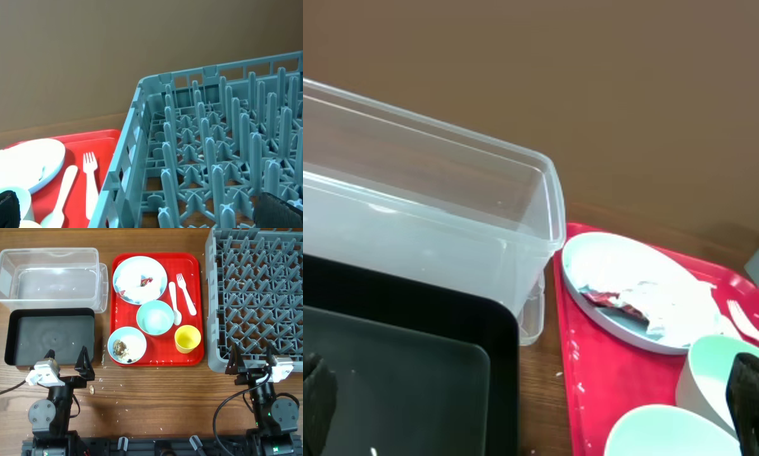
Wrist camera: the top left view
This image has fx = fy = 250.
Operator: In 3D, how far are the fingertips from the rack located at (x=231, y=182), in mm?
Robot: around 275 mm
